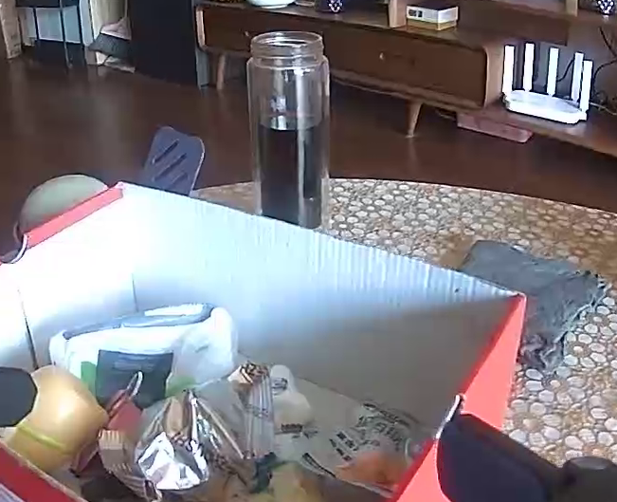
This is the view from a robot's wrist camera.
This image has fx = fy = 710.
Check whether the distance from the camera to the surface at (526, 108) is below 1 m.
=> No.
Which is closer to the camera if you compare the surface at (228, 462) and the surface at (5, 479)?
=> surface at (5, 479)
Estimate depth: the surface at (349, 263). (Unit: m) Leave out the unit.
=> 0.385
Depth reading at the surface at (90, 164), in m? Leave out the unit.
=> 2.052
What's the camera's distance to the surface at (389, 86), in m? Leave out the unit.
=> 2.067
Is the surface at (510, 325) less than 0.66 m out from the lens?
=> Yes.
